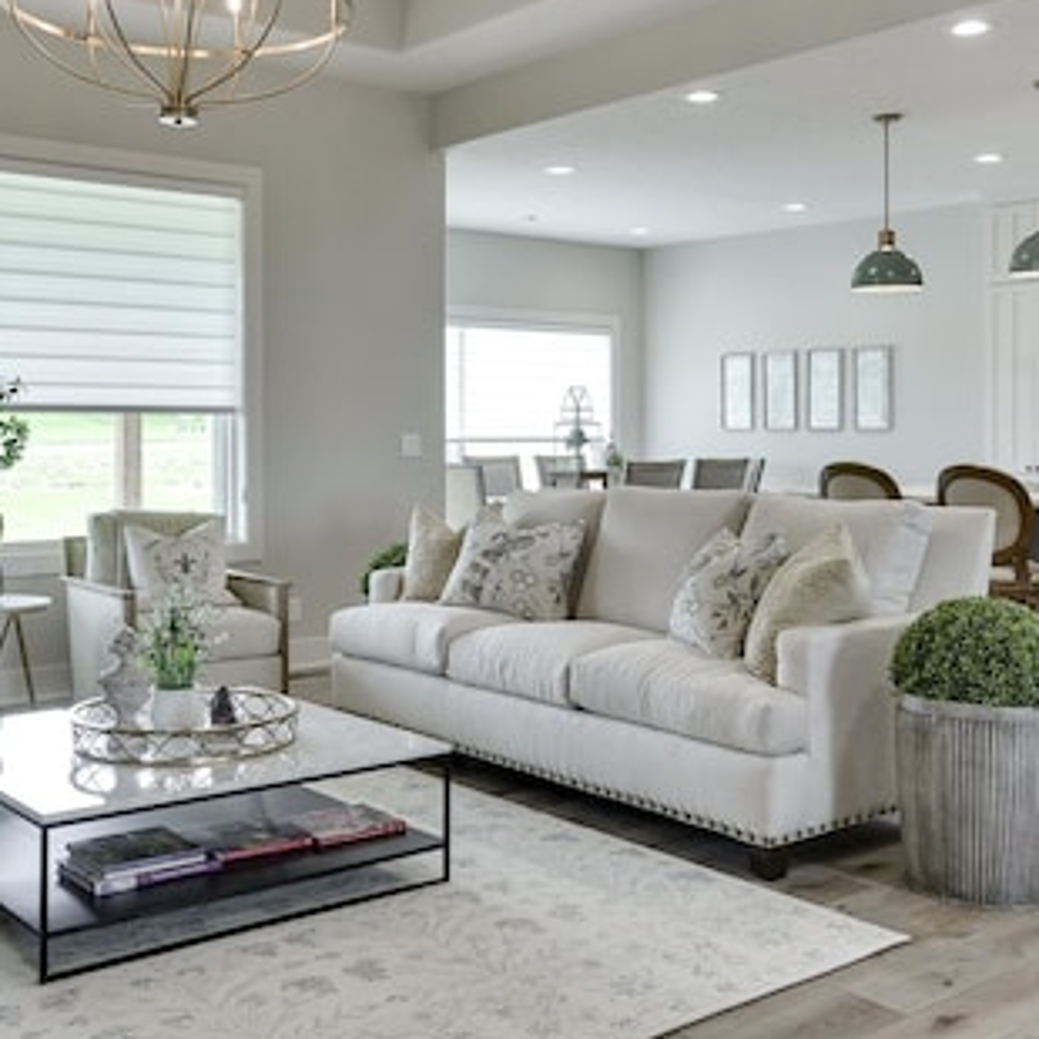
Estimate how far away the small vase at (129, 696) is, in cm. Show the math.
Opposite edges: (125, 655), (125, 727)
Physical span ≈ 17.7 cm
Apparent span = 727 - 655 = 72 px
Focal length ≈ 1440 px
Distance = focal length * physical span / apparent span = 1440 * 17.7 / 72 = 354.0 cm
